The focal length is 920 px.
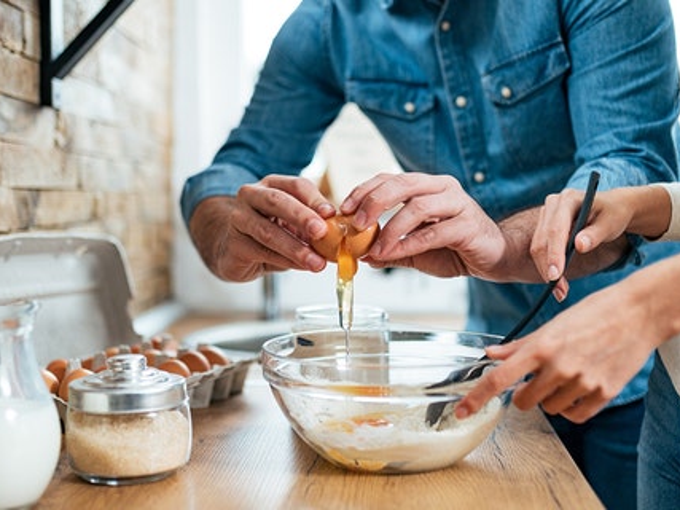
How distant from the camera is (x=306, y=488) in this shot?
2.72 feet

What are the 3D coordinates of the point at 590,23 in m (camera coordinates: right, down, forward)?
(0.34, -0.32, 1.26)

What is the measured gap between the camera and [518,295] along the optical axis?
1458 millimetres

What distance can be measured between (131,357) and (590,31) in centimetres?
79

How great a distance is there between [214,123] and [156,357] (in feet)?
4.98

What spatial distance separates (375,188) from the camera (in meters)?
0.96

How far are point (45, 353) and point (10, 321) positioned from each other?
570mm

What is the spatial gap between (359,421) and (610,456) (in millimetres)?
669

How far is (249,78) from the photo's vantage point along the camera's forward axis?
2591 millimetres

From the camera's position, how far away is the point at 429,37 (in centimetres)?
140

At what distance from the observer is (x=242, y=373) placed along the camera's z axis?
3.95 ft

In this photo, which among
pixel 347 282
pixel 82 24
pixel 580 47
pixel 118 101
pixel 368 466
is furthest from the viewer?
pixel 118 101

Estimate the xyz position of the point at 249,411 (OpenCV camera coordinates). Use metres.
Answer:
(-0.11, 0.19, 1.12)

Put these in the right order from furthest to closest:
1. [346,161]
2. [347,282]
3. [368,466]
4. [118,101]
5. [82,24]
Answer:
[346,161] > [118,101] > [82,24] > [347,282] > [368,466]

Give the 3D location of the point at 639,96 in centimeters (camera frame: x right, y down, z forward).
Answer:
(40, -21, 124)

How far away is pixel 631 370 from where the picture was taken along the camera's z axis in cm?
71

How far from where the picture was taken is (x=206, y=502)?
2.58ft

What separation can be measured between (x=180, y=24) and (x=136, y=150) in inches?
23.8

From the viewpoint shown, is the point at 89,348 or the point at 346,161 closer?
the point at 89,348

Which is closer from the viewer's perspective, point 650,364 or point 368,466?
point 368,466

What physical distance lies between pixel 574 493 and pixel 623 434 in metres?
0.61

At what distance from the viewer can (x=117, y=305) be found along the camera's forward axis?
1.45 m

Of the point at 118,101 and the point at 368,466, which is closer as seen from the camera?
the point at 368,466
